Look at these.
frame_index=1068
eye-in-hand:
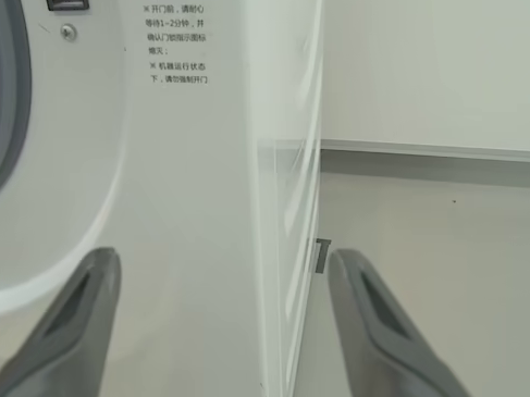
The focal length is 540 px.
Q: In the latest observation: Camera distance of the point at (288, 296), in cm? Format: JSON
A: {"value_cm": 45.5}
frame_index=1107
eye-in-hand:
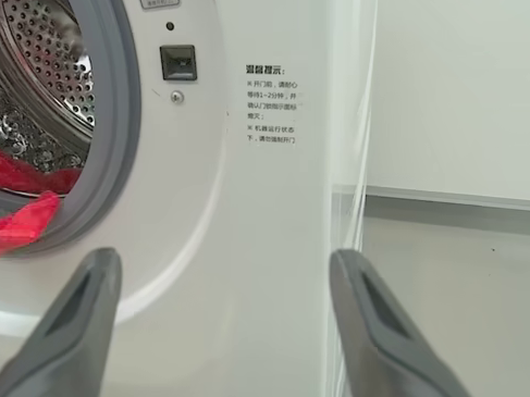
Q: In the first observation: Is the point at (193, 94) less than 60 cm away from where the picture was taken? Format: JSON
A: {"value": true}
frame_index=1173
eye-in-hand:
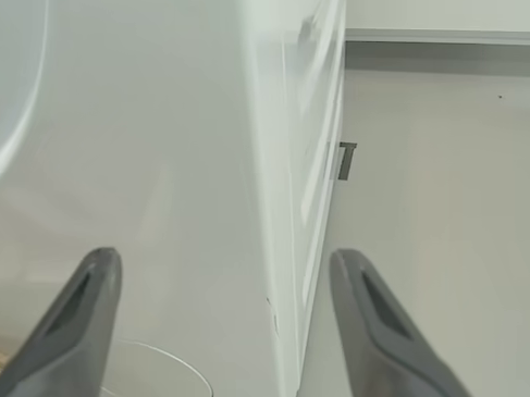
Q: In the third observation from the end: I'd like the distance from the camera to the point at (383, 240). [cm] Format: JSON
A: {"value_cm": 83.4}
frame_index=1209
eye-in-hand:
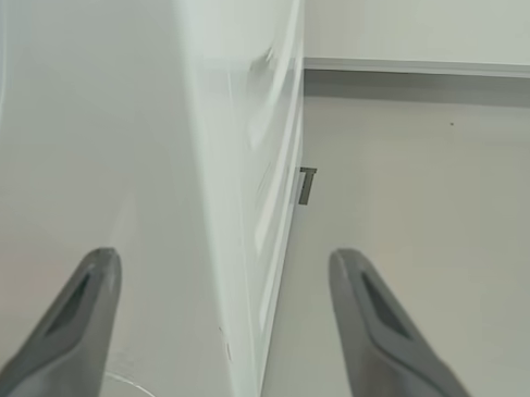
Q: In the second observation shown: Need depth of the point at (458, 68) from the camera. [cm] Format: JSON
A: {"value_cm": 84.1}
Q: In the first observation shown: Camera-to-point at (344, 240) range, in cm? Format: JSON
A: {"value_cm": 83.1}
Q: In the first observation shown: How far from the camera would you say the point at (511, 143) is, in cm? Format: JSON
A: {"value_cm": 87.6}
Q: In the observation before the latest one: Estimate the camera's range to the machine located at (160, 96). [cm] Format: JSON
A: {"value_cm": 23.3}
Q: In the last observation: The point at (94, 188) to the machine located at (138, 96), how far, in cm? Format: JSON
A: {"value_cm": 5.9}
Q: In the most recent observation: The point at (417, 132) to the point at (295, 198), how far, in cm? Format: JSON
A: {"value_cm": 25.6}
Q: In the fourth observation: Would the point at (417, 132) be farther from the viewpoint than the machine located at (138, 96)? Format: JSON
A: {"value": true}
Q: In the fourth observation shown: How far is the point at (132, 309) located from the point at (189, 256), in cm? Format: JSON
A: {"value_cm": 6.4}
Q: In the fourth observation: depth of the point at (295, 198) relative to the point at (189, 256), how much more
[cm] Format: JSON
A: {"value_cm": 41.4}
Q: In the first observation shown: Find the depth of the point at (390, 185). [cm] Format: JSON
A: {"value_cm": 96.5}
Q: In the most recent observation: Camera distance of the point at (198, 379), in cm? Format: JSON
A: {"value_cm": 35.3}
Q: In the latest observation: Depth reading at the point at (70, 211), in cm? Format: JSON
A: {"value_cm": 27.0}
